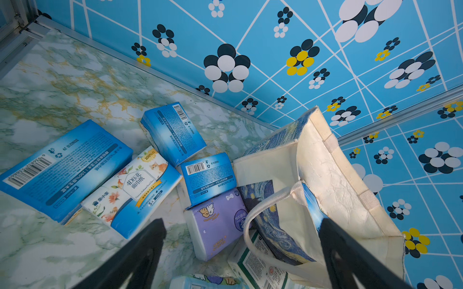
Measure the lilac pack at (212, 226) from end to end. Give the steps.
Actual size: about 14.3 cm
Edges: (191, 237), (247, 211)
Size in the image = sqrt((247 - 191)^2 + (237 - 211)^2) = 62 px
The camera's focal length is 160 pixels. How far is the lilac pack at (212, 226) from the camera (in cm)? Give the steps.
Depth = focal length * actual size / size in the image = 160 * 14.3 / 62 = 36.9 cm
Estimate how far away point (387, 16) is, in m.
0.419
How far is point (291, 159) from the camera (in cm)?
30.1
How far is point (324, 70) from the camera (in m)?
0.548
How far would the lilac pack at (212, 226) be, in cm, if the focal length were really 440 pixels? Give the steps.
Depth = focal length * actual size / size in the image = 440 * 14.3 / 62 = 101.5 cm
